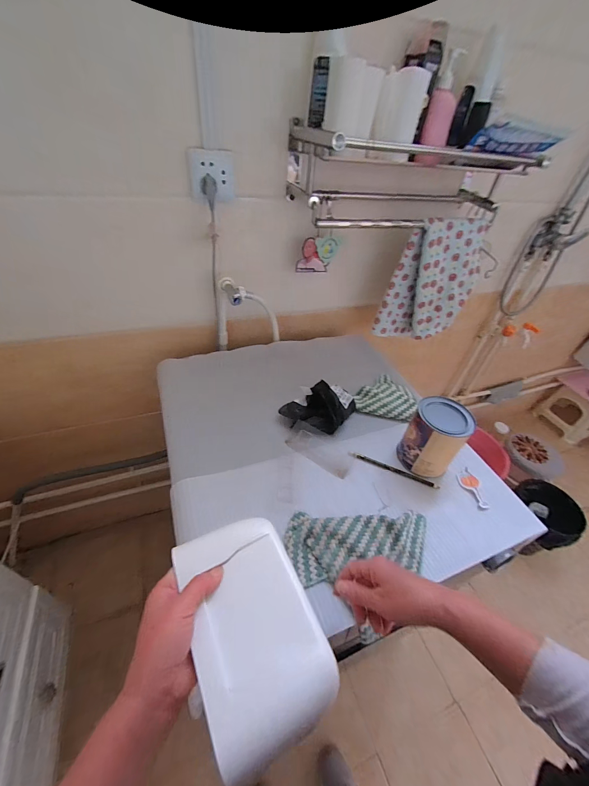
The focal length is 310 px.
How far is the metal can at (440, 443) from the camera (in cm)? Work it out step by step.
Endpoints: (454, 400), (416, 475)
Actual span: about 15.9 cm
Apparent span = sqrt((454 - 416)^2 + (475 - 400)^2) = 84 px
Distance from the camera = focal length * actual span / apparent span = 310 * 15.9 / 84 = 58.7 cm
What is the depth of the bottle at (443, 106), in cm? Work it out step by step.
Endpoints: (458, 48), (425, 165)
Actual span: about 25.4 cm
Apparent span = sqrt((458 - 425)^2 + (165 - 48)^2) = 122 px
Distance from the camera = focal length * actual span / apparent span = 310 * 25.4 / 122 = 64.5 cm
